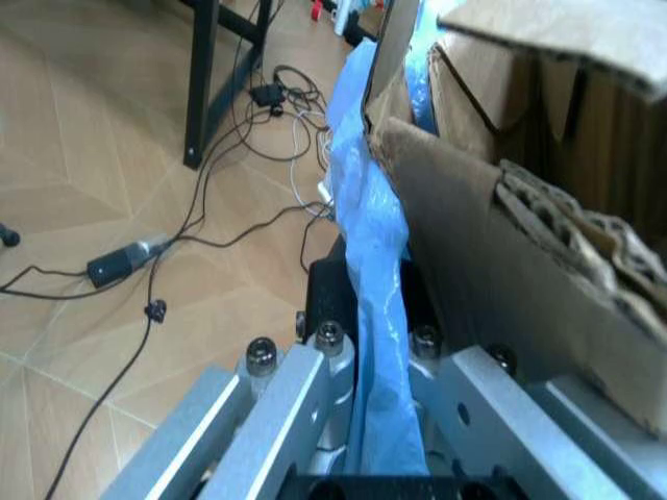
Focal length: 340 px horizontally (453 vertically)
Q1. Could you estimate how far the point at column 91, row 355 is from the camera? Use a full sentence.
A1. Looking through the camera, the point at column 91, row 355 is about 30.9 inches away.

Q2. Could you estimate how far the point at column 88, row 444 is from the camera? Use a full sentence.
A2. Looking through the camera, the point at column 88, row 444 is about 27.6 inches away.

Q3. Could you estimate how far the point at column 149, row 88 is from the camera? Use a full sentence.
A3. Looking through the camera, the point at column 149, row 88 is about 51.8 inches away.

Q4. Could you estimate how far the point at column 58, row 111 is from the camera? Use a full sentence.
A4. Looking through the camera, the point at column 58, row 111 is about 43.1 inches away.

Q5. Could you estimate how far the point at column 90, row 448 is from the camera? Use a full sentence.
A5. Looking through the camera, the point at column 90, row 448 is about 27.5 inches away.

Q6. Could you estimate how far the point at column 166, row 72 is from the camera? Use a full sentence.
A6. Looking through the camera, the point at column 166, row 72 is about 55.2 inches away.

